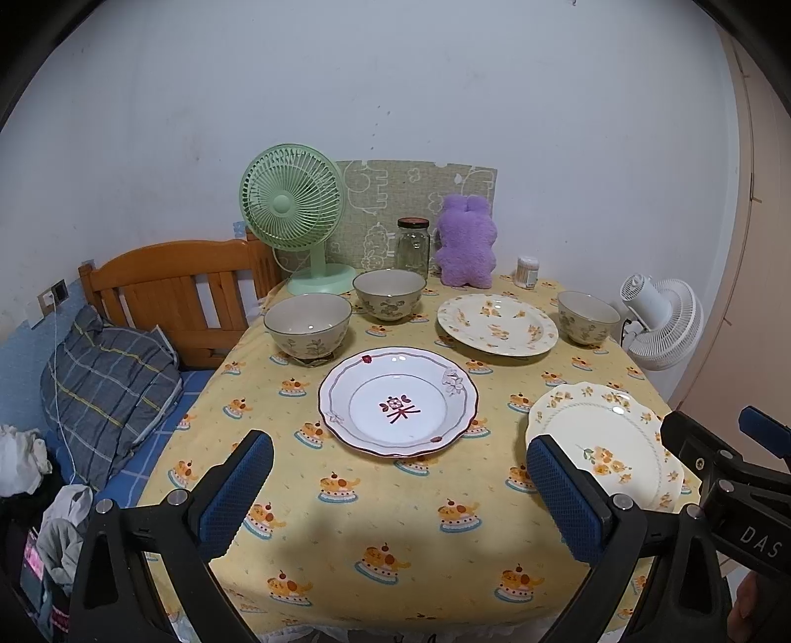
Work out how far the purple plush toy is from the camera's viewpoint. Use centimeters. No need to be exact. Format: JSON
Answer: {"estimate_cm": 63}
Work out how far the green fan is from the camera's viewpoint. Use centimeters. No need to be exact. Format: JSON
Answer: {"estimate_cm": 46}
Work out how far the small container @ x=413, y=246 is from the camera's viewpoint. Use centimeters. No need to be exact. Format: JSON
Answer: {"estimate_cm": 65}
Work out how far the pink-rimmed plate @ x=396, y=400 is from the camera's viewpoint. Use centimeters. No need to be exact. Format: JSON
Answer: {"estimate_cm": 36}
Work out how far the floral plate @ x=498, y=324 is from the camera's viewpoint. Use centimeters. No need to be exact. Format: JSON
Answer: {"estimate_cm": 53}
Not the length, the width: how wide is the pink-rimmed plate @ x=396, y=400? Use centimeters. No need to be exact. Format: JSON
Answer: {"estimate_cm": 17}
